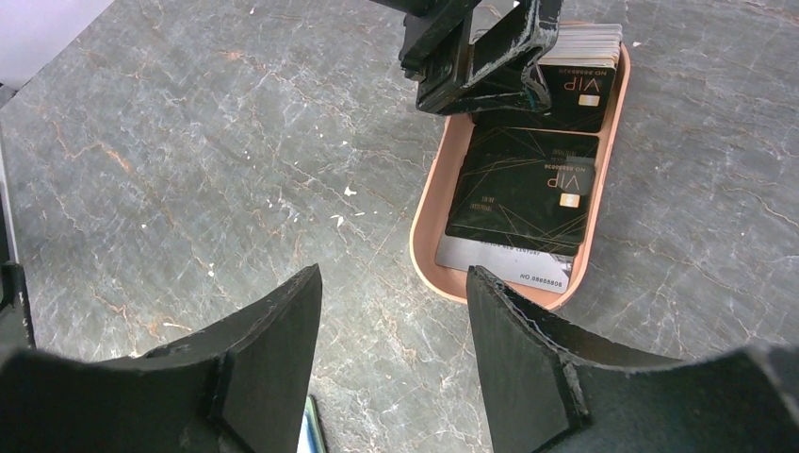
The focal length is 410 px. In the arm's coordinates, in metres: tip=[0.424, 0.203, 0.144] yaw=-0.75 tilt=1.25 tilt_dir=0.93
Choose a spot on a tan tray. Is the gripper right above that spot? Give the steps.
Tan tray: pixel (445, 278)
Spot straight below the gripper: (458, 317)
Gap right in the image ≈ -0.005 m
Gap up in the image ≈ 0.025 m
Image right, in the arm's axes = (cos(yaw), sin(yaw)) = (cos(-0.75), sin(-0.75)) = (0.732, -0.682)
Image up, in the arm's axes = (-sin(yaw), cos(yaw)) = (0.682, 0.732)
Move = gap right × image right + gap up × image up = -0.005 × (0.732, -0.682) + 0.025 × (0.682, 0.732) = (0.013, 0.022) m
Target = tip + move = (0.424, 0.203) + (0.013, 0.022) = (0.437, 0.225) m
Distance to move = √(0.013² + 0.022²) = 0.026 m
Lined up (within 0.02 m)? 0.026 ≥ 0.02, so no
